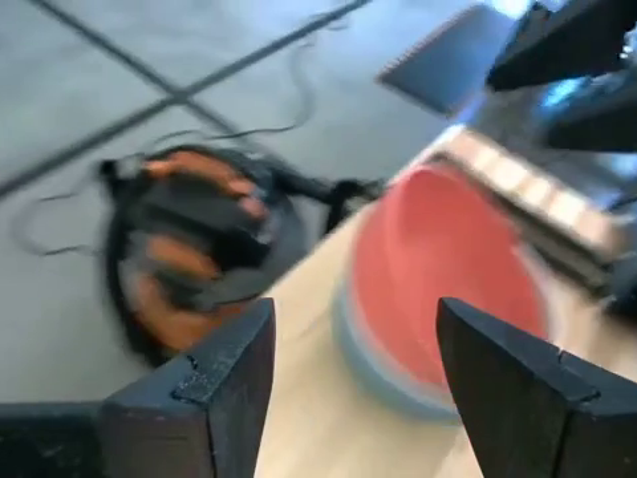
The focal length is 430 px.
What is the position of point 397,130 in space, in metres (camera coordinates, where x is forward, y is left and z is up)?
(2.206, -0.404, 0.554)

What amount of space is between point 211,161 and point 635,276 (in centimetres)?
83.0

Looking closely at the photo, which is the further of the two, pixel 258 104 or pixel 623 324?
pixel 258 104

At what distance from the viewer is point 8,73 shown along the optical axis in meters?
2.05

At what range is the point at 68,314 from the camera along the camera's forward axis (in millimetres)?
1382

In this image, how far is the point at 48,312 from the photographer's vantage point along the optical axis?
1.38 m

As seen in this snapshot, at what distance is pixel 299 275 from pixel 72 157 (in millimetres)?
1760

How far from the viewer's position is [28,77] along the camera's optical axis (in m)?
2.05

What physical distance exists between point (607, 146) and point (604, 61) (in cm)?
5.9

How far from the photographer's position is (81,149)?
71.80 inches

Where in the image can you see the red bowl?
[454,278]

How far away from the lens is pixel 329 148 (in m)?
2.05

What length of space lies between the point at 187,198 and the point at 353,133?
1334mm

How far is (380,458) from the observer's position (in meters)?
0.32

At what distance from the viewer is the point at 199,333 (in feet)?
3.59

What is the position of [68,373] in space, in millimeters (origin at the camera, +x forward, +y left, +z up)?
(1271, 748, -403)

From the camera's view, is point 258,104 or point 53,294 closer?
point 53,294

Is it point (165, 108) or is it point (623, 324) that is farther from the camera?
point (165, 108)
